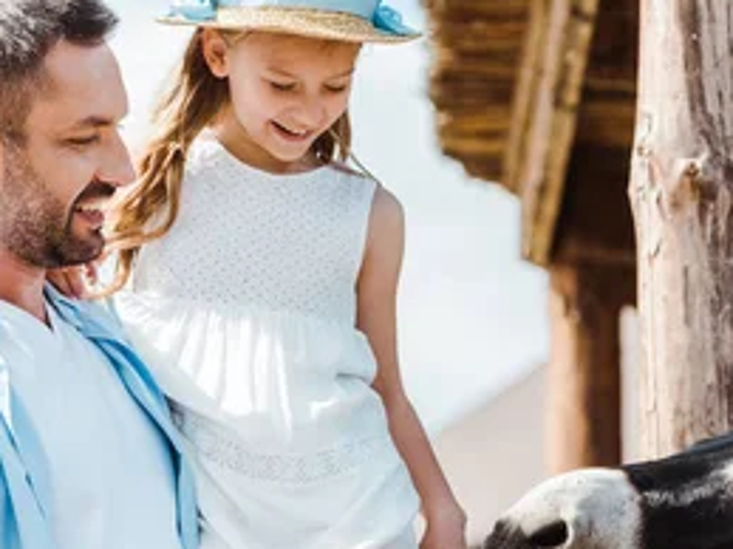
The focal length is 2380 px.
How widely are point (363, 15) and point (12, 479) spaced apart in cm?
91

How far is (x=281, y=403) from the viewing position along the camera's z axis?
3.13 m

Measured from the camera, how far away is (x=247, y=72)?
3349mm

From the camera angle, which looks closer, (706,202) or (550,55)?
(706,202)

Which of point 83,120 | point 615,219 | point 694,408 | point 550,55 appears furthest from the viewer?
point 615,219

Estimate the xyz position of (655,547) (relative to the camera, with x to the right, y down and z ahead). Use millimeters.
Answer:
(412, 390, 3383)

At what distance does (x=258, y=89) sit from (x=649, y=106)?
4.14 feet

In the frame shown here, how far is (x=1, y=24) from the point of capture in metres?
2.98

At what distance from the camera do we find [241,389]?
315 centimetres

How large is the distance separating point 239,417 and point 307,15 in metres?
0.57

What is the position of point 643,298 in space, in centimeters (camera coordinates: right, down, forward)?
(51, 4, 438)

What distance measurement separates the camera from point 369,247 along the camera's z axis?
3412mm

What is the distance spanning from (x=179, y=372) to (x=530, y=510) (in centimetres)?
51

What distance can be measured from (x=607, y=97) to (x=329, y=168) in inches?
150

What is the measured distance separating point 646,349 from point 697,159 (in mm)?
364

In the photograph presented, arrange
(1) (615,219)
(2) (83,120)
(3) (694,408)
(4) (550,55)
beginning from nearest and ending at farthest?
(2) (83,120) → (3) (694,408) → (4) (550,55) → (1) (615,219)

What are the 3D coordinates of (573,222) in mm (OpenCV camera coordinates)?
(647, -164, 7457)

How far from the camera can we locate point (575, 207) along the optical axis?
7.47m

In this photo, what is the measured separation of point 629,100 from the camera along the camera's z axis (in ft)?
23.6

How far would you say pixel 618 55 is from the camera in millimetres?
6791

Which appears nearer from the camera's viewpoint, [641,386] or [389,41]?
[389,41]

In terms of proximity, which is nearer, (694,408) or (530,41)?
(694,408)

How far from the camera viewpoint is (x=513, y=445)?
10.6 metres
